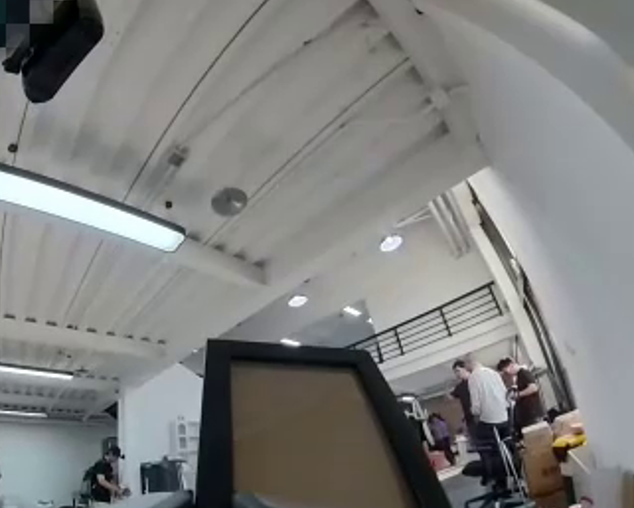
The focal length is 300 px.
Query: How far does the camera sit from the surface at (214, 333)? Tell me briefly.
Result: The surface at (214, 333) has a depth from the camera of 3.08 meters.
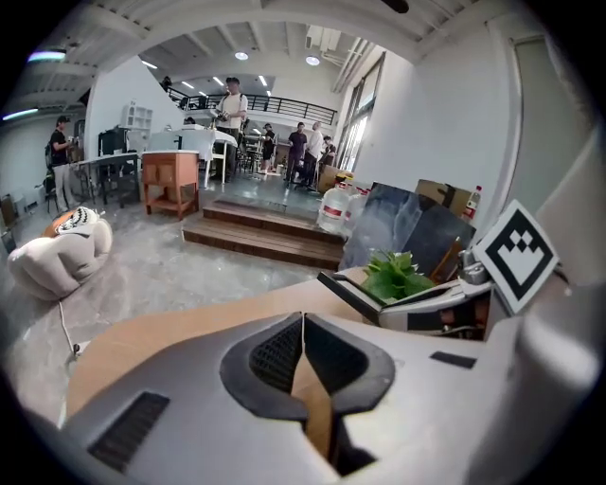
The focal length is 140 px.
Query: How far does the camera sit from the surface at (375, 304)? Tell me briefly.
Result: The surface at (375, 304) has a depth from the camera of 0.19 meters.
